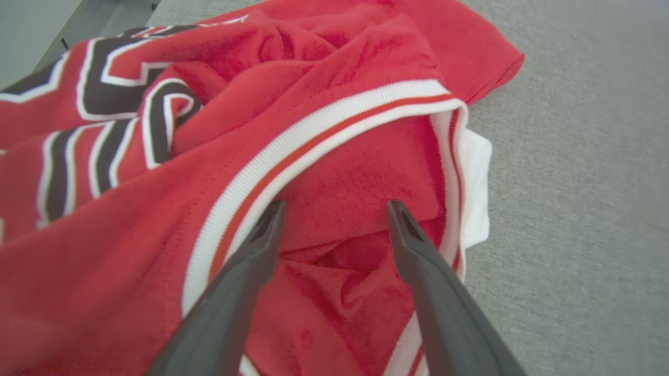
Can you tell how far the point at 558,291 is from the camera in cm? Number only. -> 10.6
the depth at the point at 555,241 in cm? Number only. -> 11.1
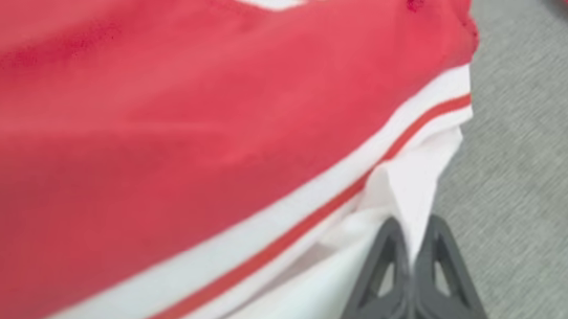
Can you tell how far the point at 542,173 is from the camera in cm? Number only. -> 16.1
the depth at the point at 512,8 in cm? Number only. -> 20.9
